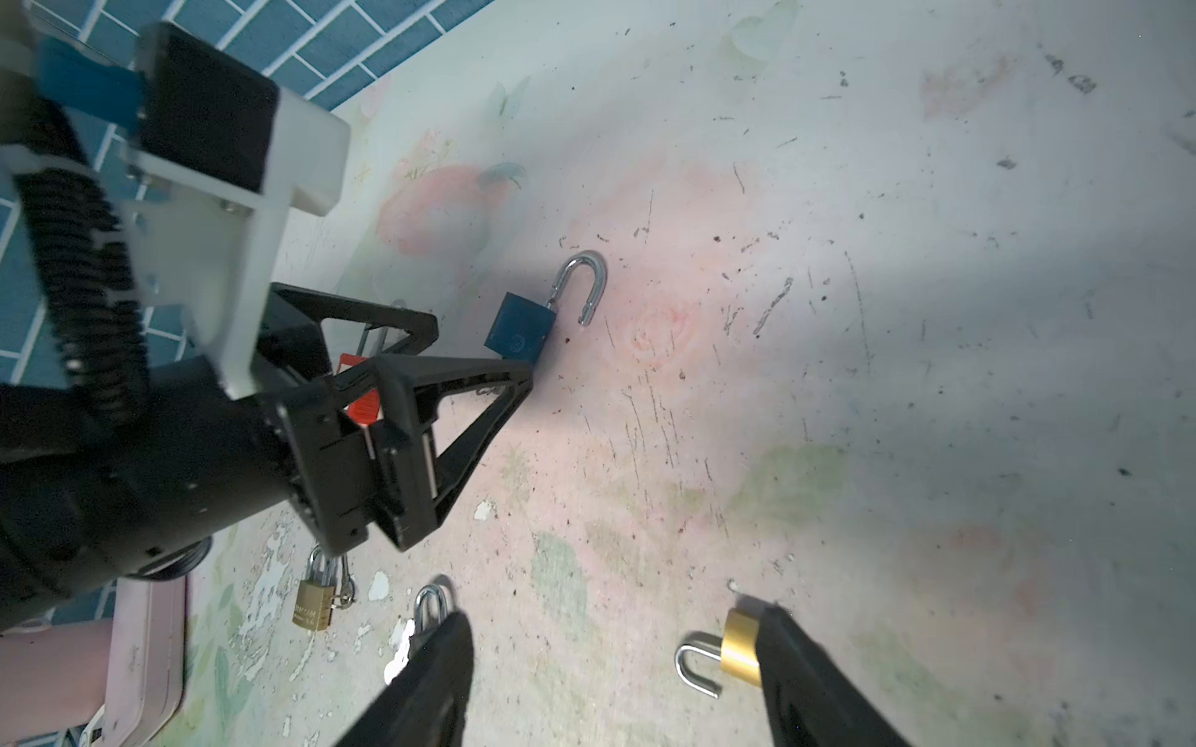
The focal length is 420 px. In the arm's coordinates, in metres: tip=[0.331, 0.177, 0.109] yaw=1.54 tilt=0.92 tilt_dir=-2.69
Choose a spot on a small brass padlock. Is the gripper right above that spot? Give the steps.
Small brass padlock: pixel (739, 651)
Where the gripper would land: (725, 589)
Error right in the image ≈ 0.007 m
Error up in the image ≈ -0.019 m
Image right, in the arm's axes = (cos(yaw), sin(yaw)) = (cos(1.54), sin(1.54)) = (0.031, 1.000)
Image up, in the arm's axes = (-sin(yaw), cos(yaw)) = (-1.000, 0.031)
Move = error right × image right + error up × image up = 0.007 × (0.031, 1.000) + (-0.019) × (-1.000, 0.031) = (0.019, 0.006) m
Target = tip + move = (0.331, 0.177) + (0.019, 0.006) = (0.350, 0.183) m
Distance to move = √(0.019² + 0.006²) = 0.01992 m
Lined up (within 0.02 m)? 0.01992 < 0.02, so yes
